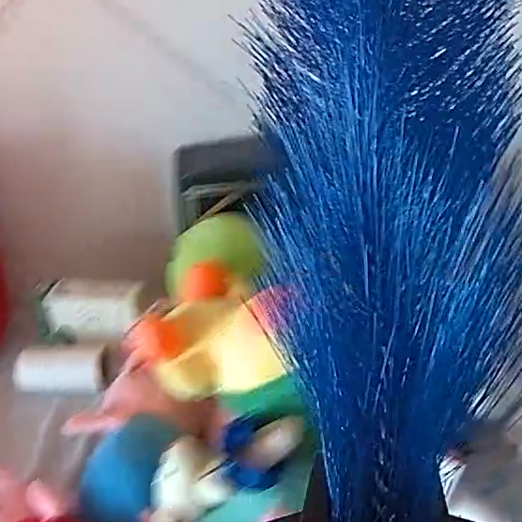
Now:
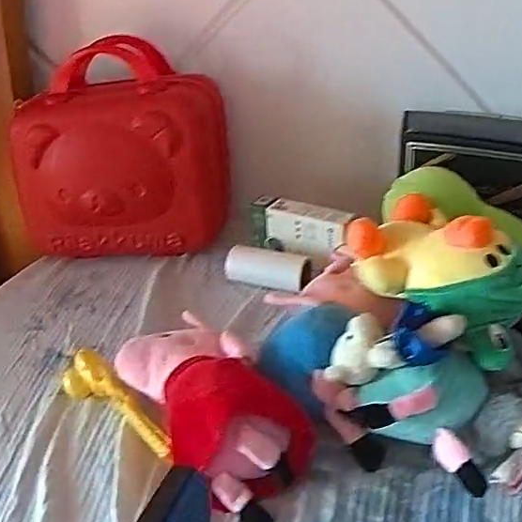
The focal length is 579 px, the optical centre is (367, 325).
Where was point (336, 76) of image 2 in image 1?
[95, 122]
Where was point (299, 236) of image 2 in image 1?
[87, 322]
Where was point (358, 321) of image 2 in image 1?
[177, 450]
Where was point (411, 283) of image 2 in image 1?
[224, 384]
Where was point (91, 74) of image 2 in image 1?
out of view
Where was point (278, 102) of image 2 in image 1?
[36, 165]
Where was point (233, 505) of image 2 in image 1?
out of view
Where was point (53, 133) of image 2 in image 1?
out of view
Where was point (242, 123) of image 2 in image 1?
[2, 197]
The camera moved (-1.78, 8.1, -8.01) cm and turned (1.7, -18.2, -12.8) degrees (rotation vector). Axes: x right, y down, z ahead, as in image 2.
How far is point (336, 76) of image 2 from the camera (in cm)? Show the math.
Same point in image 1: (95, 122)
Lens distortion: too large to triangulate
Depth by eye ≈ 74.5 cm
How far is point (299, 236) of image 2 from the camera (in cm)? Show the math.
Same point in image 1: (87, 322)
Lens distortion: too large to triangulate
Depth by eye ≈ 72.4 cm
